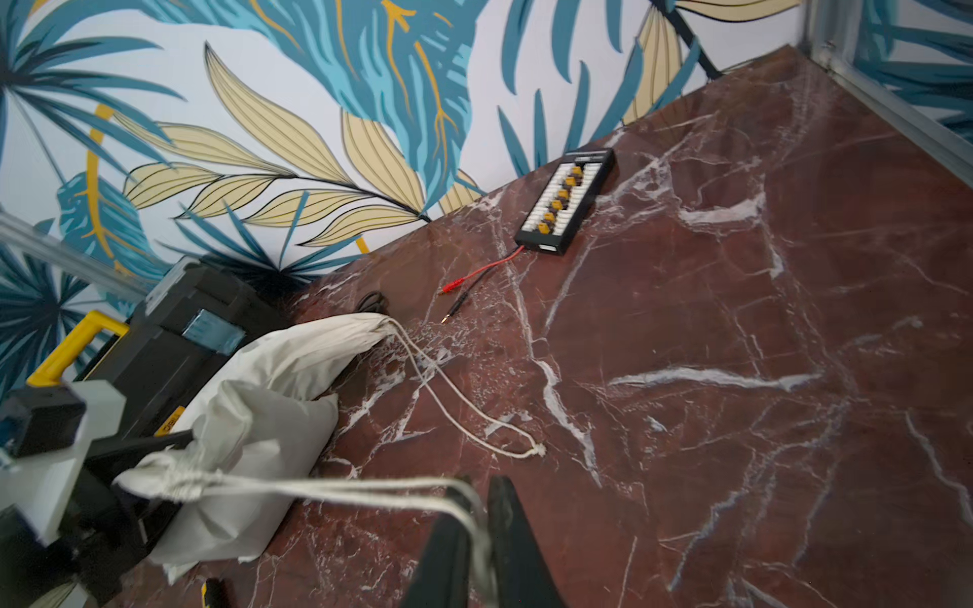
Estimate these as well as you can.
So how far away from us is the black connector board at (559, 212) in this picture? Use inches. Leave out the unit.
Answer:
16.0
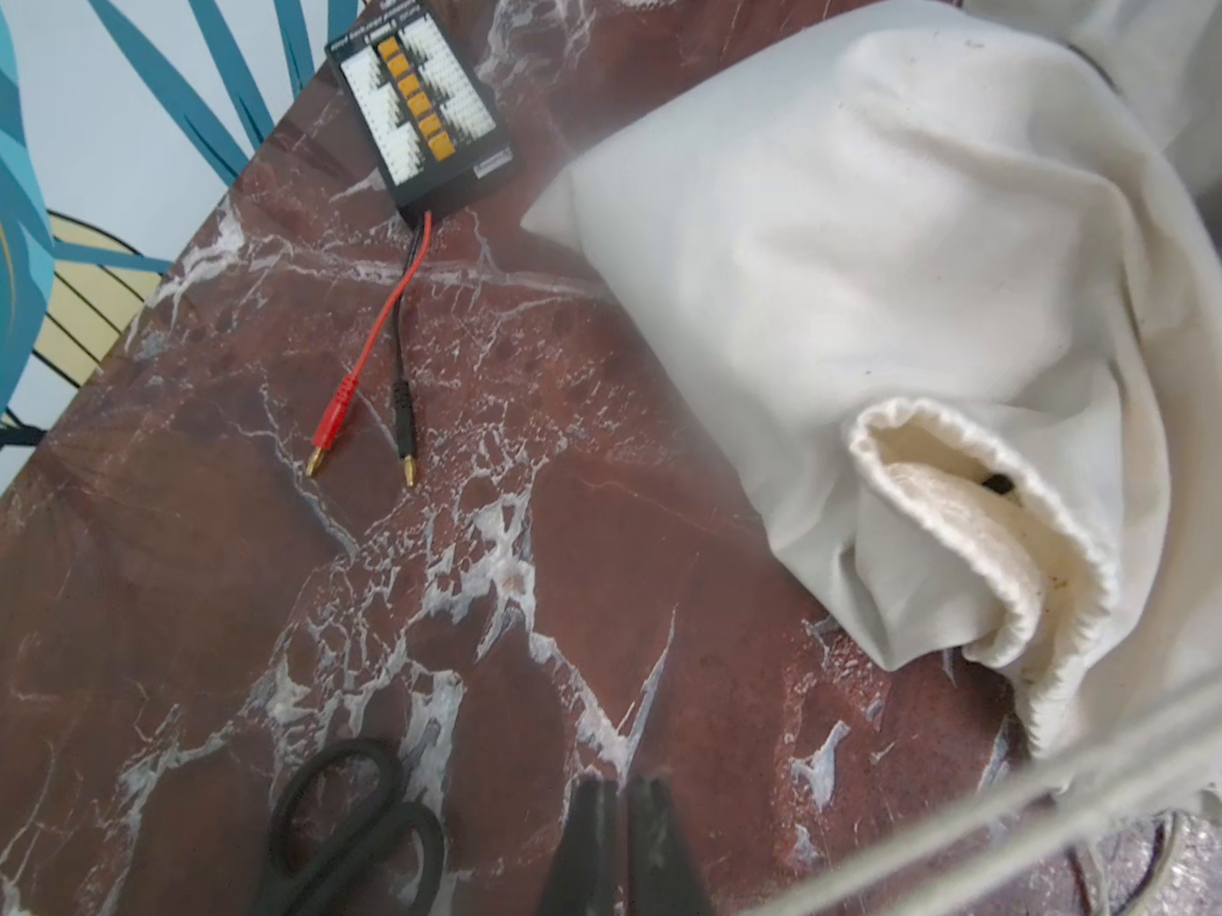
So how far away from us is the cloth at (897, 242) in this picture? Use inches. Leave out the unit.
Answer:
7.1
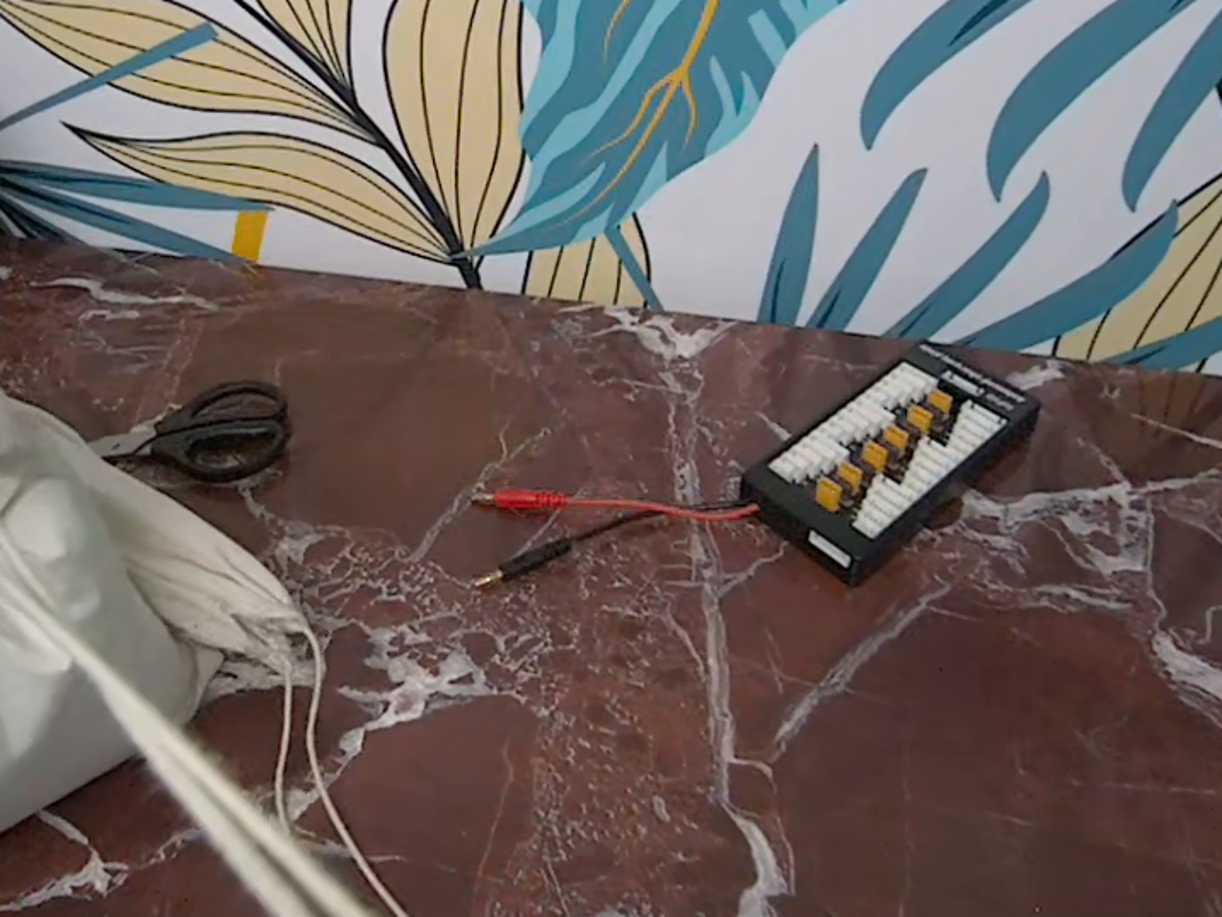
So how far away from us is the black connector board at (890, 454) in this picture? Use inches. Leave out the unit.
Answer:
21.5
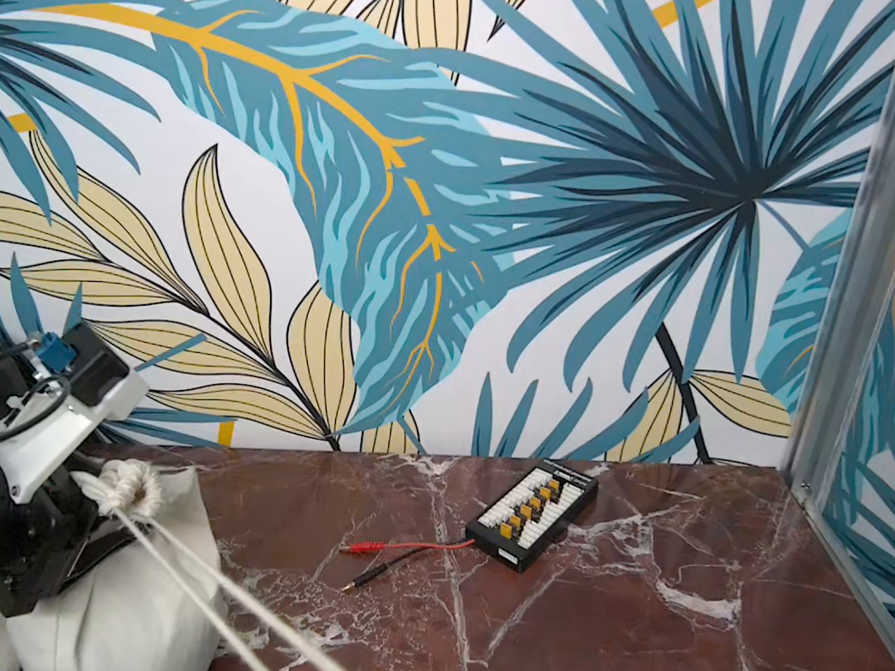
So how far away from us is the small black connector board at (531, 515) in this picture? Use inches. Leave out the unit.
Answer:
23.0
